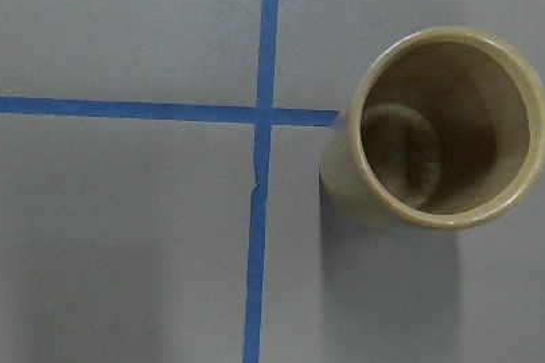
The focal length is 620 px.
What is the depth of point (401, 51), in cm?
26.0
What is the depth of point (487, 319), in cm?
38.7
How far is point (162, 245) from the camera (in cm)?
38.9
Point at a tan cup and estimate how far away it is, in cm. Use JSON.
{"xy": [442, 124], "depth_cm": 36.5}
